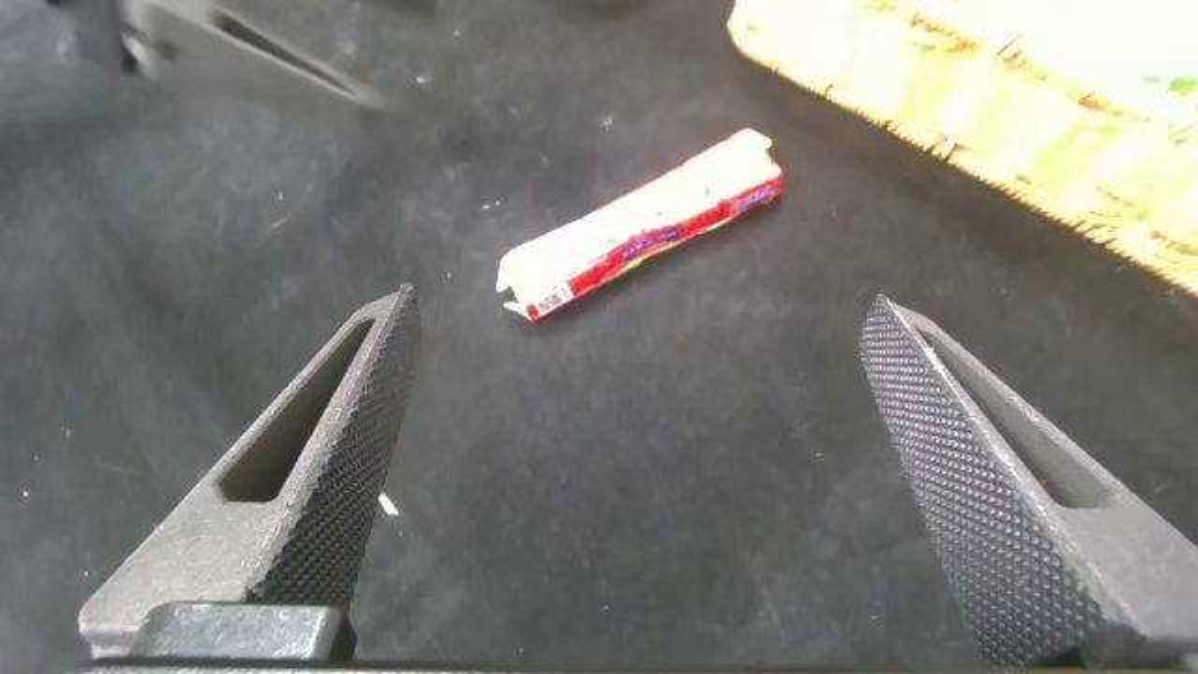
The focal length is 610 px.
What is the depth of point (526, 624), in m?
0.236
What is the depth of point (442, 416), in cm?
27.3
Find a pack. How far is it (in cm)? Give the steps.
Location: (641, 225)
Edge pixels: (623, 196), (653, 254)
Apparent size = √((653 − 623)² + (254 − 196)²) = 65 px
Physical size ≈ 2.9 cm
Distance from the camera = focal length × physical size ÷ apparent size = 610 × 2.9 ÷ 65 = 27.2 cm
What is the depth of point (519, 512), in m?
0.252
